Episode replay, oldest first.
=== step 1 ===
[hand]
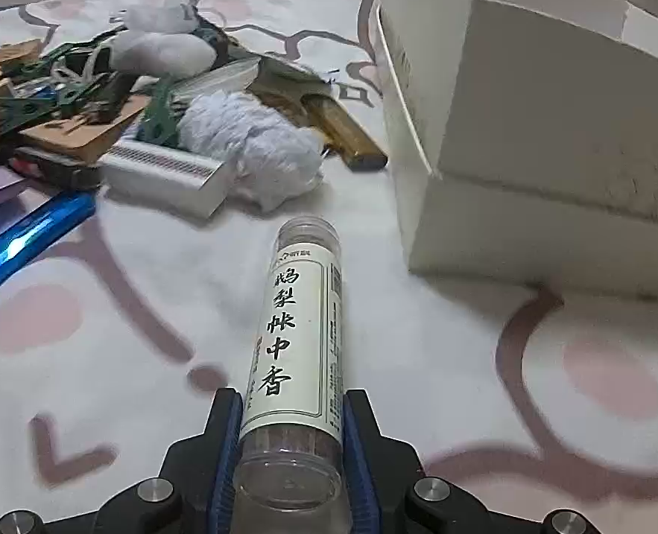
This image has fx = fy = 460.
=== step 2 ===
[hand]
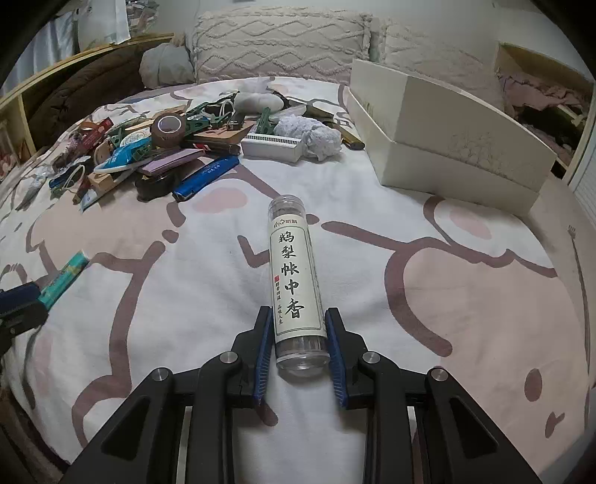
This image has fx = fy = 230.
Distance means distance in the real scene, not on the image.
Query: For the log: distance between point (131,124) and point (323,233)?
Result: 38.6 centimetres
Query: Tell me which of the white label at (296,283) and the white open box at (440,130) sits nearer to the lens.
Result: The white label
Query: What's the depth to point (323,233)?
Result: 15.2 centimetres
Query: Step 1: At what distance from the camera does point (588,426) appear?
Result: 13.6 centimetres
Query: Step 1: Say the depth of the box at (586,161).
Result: 15.4 centimetres
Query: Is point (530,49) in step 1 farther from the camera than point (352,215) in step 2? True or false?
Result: False
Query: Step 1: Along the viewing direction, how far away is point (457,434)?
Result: 13.3 centimetres
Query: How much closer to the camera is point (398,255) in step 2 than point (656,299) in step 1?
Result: 5.5 centimetres
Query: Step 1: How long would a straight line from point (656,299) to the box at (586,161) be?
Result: 10.2 centimetres
